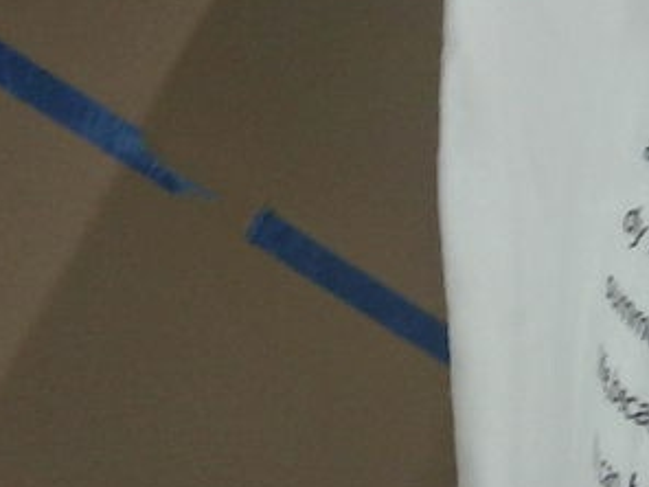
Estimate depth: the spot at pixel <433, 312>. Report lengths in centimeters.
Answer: ~29.8 cm
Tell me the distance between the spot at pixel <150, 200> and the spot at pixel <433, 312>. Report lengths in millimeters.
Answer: ~87 mm
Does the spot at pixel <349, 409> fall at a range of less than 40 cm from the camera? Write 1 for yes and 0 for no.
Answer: 1
